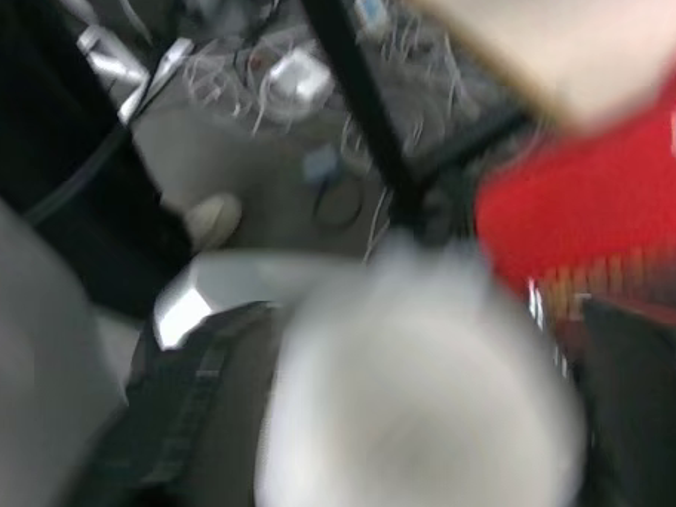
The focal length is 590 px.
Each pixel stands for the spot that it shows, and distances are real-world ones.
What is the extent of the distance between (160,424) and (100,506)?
0.43 inches

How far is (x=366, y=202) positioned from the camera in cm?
122.8

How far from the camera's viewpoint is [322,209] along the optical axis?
125.7 centimetres

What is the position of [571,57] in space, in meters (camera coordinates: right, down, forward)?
(0.103, -0.087, 0.253)

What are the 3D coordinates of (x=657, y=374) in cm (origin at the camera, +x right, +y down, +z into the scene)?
(4.4, 1.7, 7.9)

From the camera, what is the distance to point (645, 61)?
0.240 m

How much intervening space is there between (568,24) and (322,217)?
0.992 m

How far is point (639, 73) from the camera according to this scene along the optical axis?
239 mm

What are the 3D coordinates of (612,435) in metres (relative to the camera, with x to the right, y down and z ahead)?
(0.044, 0.029, 0.093)

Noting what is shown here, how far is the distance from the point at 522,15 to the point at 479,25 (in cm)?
2.0

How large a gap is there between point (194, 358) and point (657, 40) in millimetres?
250

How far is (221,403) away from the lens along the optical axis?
0.236 ft

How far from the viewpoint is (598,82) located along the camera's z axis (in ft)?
0.799

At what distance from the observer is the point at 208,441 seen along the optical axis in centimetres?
6.7

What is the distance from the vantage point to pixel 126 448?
0.207 feet

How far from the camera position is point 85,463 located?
0.062 metres
